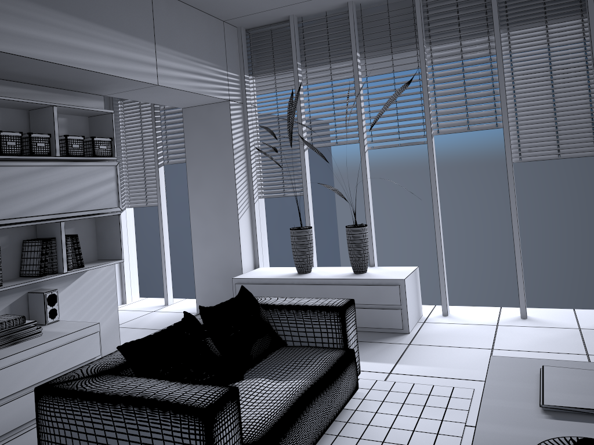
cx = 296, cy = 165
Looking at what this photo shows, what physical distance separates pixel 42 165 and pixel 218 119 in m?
2.10

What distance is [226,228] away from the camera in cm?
531

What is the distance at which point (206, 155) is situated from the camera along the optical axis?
213 inches

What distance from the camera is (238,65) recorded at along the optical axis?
5528 millimetres

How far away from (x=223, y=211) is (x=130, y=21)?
2138mm

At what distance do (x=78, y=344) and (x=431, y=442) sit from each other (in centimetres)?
228

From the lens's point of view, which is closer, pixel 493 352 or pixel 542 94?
pixel 493 352

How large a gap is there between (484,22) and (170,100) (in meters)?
3.03

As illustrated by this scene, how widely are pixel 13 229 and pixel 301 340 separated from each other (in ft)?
7.18

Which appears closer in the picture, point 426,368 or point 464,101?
point 426,368

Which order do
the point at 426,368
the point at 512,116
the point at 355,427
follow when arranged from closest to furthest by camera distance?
the point at 355,427
the point at 426,368
the point at 512,116

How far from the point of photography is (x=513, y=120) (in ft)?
14.8

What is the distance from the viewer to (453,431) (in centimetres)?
257

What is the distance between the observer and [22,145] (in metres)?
3.53

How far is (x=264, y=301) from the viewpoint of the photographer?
11.1 ft

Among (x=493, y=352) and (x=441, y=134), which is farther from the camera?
(x=441, y=134)

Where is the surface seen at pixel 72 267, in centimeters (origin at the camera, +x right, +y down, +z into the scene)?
(-167, 76, 380)

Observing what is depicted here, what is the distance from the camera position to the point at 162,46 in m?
4.38

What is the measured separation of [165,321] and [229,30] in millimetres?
3102

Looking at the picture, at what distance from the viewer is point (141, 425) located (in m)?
1.90

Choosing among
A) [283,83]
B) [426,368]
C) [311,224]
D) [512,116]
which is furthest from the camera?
[283,83]

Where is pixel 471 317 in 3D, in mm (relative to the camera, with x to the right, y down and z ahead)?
(1549, 1349, 4529)

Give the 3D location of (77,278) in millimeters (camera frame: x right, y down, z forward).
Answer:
(-1762, 905, 4102)
